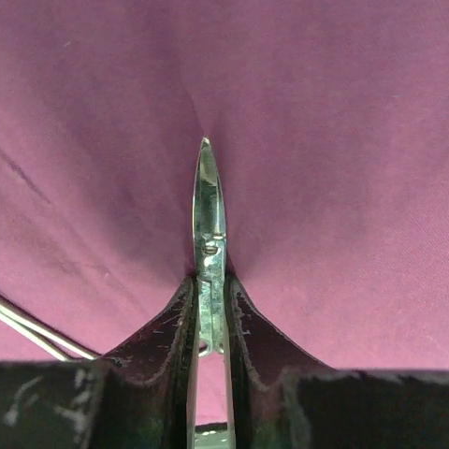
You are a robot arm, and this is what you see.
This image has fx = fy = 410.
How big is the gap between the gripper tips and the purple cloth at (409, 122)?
Roughly 8.5 cm.
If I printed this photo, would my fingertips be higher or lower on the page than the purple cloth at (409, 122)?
Lower.
